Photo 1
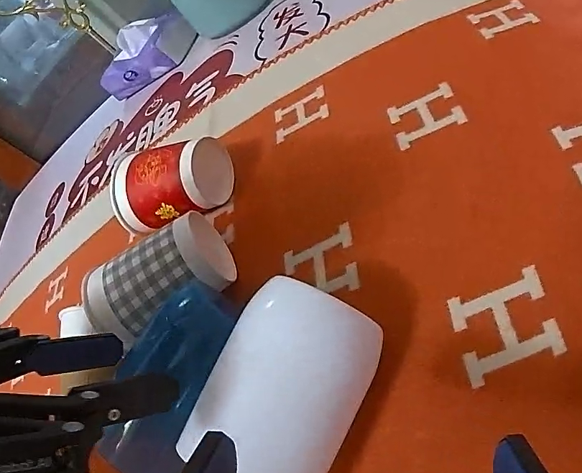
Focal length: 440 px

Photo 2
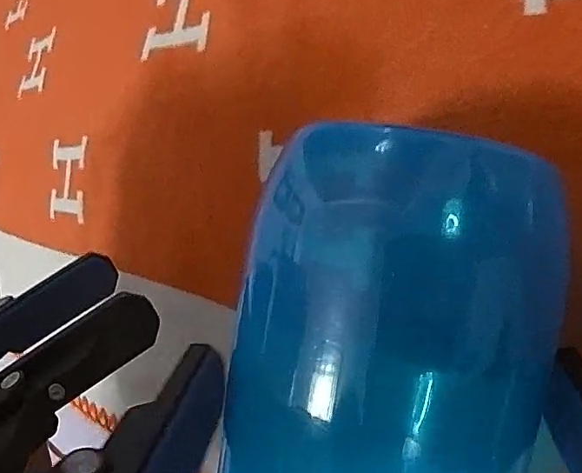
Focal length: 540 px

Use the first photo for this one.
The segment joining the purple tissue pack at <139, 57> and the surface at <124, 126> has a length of 4.1 inches.
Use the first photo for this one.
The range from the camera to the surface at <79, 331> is 10.6 inches.
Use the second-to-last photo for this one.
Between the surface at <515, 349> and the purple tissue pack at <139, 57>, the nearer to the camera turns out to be the surface at <515, 349>.
